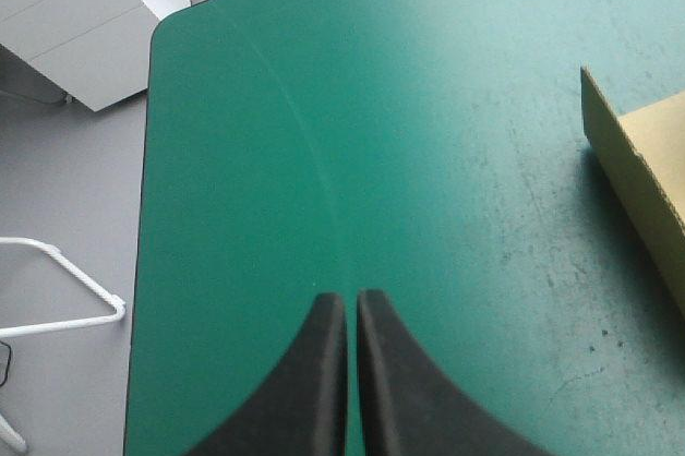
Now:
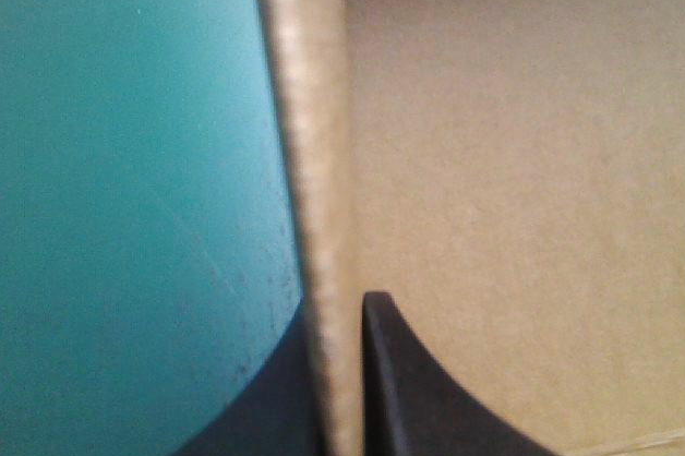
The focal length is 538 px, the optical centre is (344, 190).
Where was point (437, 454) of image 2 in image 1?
on the gripper
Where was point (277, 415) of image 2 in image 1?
on the gripper
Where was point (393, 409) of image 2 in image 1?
on the gripper
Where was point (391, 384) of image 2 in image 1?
on the gripper
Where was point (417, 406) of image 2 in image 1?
on the gripper
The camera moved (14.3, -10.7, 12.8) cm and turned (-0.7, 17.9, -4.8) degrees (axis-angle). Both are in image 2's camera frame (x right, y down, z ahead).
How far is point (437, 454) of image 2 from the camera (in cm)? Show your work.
Same point in image 1: it moves with the camera, so can't triangulate
Depth ≈ 6.1 cm
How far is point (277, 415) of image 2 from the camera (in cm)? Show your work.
Same point in image 1: it moves with the camera, so can't triangulate
Depth ≈ 7.2 cm
